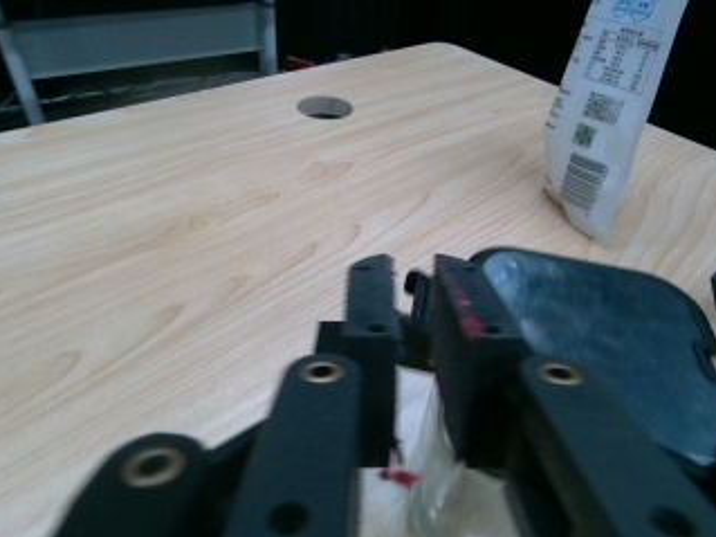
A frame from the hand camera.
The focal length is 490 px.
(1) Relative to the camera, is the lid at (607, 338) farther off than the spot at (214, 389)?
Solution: No
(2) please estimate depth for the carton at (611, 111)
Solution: 11.2 inches, roughly.
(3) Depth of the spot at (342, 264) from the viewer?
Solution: Estimated at 11.0 inches.
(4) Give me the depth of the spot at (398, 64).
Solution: 21.1 inches, roughly.
